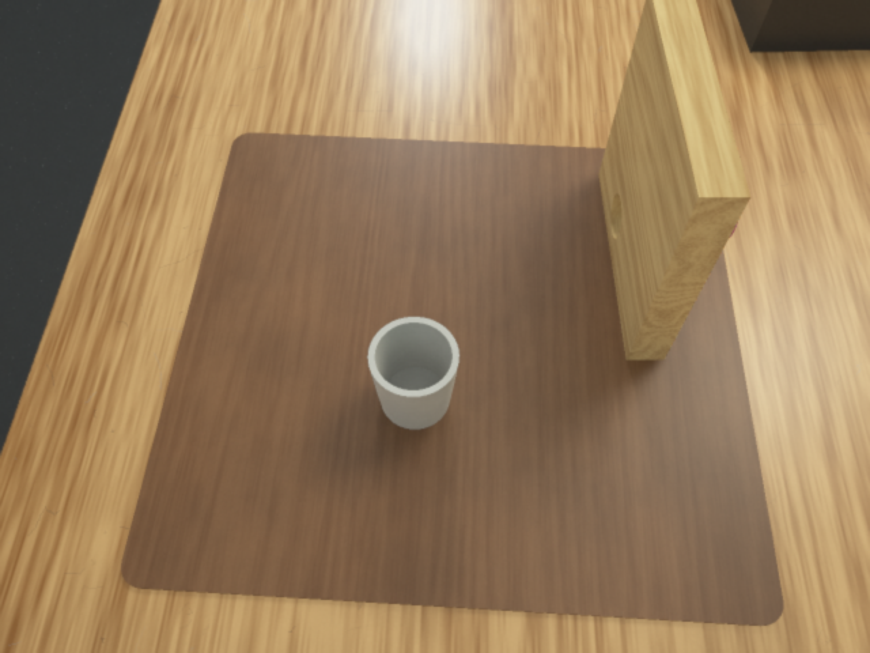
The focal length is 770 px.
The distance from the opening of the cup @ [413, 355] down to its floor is 5.0cm.
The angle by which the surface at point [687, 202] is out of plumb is 0°.
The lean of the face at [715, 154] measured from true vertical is 90°.
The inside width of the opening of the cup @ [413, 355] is 4.6cm.
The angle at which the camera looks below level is 59°.
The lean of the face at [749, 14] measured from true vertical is 0°.
